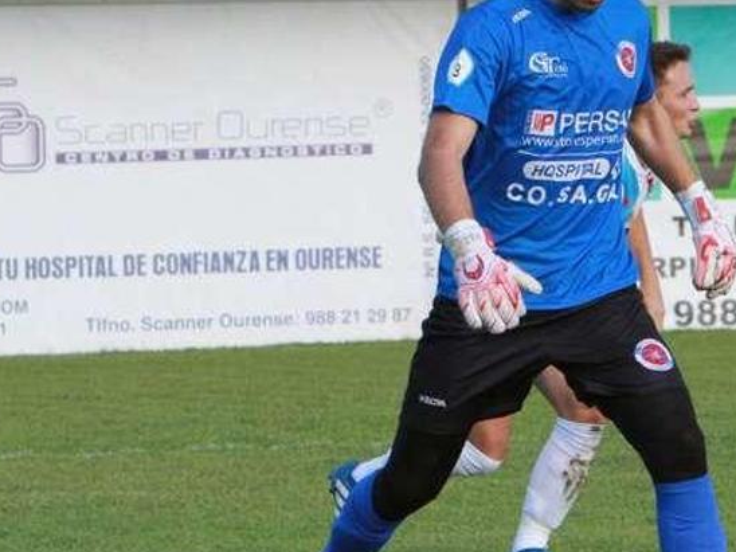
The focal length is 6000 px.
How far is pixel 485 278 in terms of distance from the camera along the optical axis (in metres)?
13.2

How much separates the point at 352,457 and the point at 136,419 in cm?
414

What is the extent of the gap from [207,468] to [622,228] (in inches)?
447

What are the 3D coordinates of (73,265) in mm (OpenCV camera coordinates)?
(-2015, -73, 41037)

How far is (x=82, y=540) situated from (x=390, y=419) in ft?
30.8

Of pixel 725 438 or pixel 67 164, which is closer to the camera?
pixel 725 438

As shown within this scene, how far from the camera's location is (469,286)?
521 inches

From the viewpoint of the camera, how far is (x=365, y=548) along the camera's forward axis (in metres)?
14.7

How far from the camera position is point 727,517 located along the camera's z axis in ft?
70.1

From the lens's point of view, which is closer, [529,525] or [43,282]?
[529,525]

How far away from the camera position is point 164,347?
134ft

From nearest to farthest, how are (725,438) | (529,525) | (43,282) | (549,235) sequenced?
(549,235), (529,525), (725,438), (43,282)

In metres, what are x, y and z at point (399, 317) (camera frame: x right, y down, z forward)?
(0.22, 0.29, 41.41)

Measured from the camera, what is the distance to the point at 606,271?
14.3 metres

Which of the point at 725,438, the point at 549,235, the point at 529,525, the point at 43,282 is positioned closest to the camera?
the point at 549,235

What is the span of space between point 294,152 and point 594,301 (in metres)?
27.2

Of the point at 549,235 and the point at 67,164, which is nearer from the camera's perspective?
the point at 549,235

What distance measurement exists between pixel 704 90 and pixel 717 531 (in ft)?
92.9

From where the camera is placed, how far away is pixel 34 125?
41045mm

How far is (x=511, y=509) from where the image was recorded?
2241 centimetres

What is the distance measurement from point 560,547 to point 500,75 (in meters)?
6.22

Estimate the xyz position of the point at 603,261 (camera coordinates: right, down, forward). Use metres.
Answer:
(0.56, -0.04, 14.31)

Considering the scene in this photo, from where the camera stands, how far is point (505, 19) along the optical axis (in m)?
13.9
